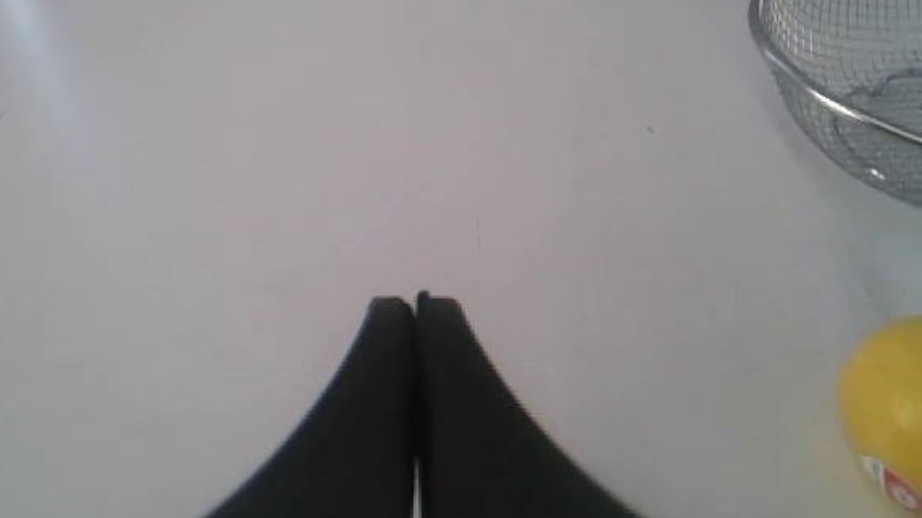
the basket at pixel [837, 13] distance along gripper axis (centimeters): 32.9
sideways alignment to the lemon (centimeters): right 14.2
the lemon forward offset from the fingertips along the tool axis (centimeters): 10.0
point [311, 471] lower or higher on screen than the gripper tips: lower
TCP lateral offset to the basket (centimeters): right 23.2
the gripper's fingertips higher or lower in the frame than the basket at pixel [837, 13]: lower
